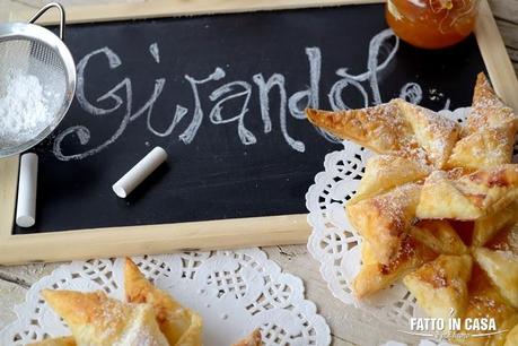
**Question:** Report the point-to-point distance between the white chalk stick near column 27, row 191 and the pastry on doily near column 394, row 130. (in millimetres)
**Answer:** 277 millimeters

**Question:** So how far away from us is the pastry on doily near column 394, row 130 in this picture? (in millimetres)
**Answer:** 822 millimeters

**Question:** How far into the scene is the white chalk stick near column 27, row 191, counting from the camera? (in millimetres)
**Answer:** 834 millimeters

